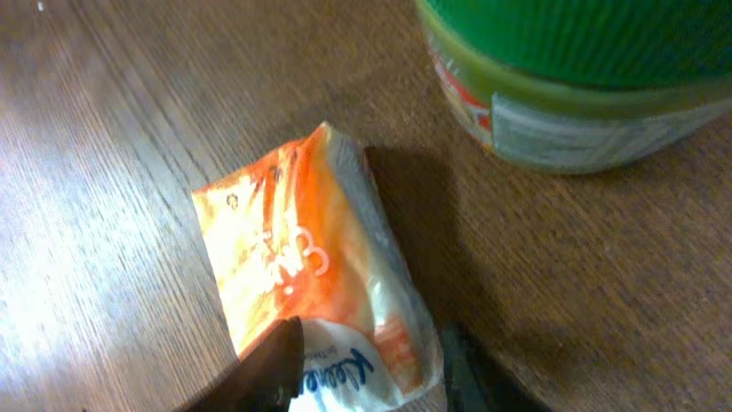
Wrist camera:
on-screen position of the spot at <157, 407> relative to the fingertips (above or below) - Below
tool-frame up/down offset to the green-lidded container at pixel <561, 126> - Up 5.8 cm
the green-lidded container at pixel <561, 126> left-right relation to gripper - Right
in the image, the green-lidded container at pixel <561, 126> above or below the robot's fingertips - Above
